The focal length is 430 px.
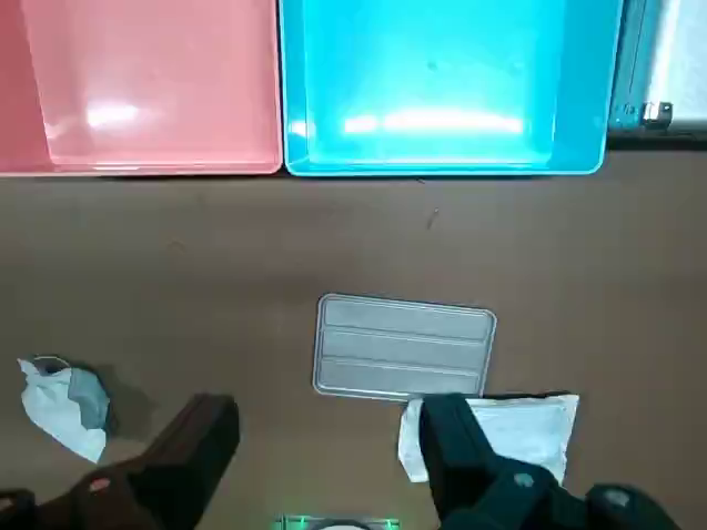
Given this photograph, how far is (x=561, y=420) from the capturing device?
57.1cm

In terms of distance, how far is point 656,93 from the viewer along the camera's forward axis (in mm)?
403

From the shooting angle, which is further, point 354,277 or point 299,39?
point 354,277

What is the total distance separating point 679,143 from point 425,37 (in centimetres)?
33.4

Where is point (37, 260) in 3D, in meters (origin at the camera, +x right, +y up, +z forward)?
(-0.417, 0.007, 0.565)

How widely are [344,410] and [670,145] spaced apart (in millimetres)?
539

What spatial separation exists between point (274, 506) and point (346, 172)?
1.696ft

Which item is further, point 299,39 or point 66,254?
point 66,254

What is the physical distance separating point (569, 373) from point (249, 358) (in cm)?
44.4

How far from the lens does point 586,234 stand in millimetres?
541

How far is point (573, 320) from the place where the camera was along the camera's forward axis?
1.865 feet

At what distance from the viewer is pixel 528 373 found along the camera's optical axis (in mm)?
588

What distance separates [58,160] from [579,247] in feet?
2.18

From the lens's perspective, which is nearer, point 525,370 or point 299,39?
point 299,39

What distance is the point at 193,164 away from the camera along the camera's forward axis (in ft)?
1.72

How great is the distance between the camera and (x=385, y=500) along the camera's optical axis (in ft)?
2.11

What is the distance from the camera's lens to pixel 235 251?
1.825ft

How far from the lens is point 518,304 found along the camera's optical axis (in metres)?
0.56

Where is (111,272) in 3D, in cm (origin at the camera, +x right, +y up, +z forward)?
(-32.0, -1.0, 56.7)

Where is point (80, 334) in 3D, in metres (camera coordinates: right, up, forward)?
(-0.376, -0.096, 0.588)

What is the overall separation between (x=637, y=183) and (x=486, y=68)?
236mm
